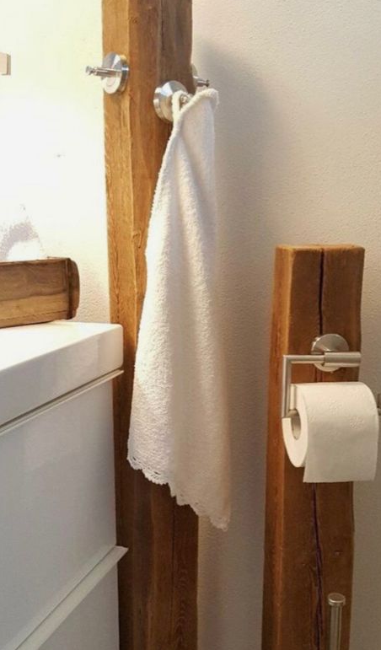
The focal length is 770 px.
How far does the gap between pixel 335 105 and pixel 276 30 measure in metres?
0.15

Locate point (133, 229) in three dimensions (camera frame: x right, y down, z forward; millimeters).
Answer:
(-87, -145, 1178)

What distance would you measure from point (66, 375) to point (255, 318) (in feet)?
1.36

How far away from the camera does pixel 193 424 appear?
46.4 inches

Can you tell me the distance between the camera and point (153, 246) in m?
1.11

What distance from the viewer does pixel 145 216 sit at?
1177 mm

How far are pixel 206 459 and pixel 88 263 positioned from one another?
0.44 meters

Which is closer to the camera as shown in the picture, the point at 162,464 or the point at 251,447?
the point at 162,464

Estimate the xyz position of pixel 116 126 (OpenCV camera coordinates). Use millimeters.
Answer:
(-111, -297, 1165)

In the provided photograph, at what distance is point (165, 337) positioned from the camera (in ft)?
3.65

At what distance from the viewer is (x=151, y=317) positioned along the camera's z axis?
3.64ft

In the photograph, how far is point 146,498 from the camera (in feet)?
3.98

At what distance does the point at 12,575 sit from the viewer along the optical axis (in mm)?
919

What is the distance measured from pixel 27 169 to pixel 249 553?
2.65 feet

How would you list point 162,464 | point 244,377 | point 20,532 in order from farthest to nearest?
point 244,377 > point 162,464 > point 20,532

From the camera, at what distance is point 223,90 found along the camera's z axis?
1276 mm

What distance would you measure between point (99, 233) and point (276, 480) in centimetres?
54

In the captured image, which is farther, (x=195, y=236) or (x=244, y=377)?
(x=244, y=377)

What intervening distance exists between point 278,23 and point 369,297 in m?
0.45

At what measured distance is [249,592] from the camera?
4.56 ft

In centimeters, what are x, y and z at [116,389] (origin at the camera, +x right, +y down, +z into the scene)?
(-12, 11, 124)

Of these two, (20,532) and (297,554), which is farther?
(297,554)

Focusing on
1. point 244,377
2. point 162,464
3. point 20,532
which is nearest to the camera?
point 20,532
